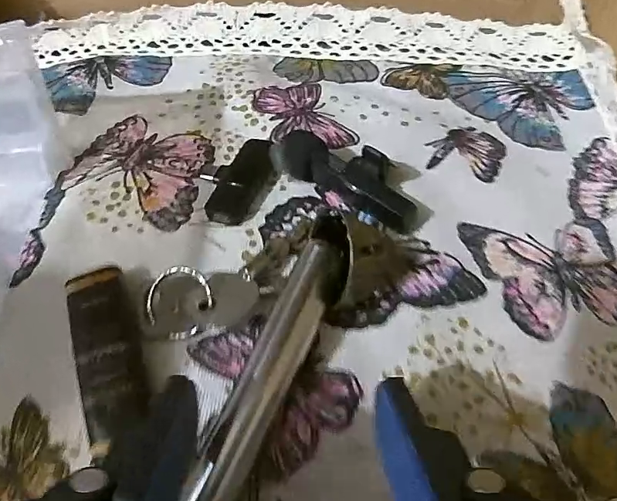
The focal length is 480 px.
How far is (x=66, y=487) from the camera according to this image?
68mm

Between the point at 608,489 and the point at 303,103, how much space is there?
0.678 feet

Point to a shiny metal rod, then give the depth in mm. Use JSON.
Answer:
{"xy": [280, 350], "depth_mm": 138}

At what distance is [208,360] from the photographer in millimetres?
146

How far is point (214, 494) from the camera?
11.2cm

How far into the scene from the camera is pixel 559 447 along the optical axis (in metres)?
0.13

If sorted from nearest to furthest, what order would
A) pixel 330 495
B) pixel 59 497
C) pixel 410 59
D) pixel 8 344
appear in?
pixel 59 497, pixel 330 495, pixel 8 344, pixel 410 59

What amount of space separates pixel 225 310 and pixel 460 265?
3.37 inches

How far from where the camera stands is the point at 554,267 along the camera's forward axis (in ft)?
0.56

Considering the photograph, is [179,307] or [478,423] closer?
[478,423]

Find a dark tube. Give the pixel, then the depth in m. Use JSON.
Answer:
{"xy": [104, 350], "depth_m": 0.137}

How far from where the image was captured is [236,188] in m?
0.19

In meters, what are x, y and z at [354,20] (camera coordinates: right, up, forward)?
(0.027, 0.129, 0.245)

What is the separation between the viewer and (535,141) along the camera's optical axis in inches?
8.46

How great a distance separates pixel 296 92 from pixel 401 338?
137 mm

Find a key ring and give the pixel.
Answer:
[181,305]

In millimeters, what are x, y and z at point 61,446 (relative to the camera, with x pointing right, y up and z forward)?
(-76, -60, 125)

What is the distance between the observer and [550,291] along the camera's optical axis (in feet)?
0.53

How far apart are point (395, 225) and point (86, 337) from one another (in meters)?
0.12

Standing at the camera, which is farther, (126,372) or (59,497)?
(126,372)
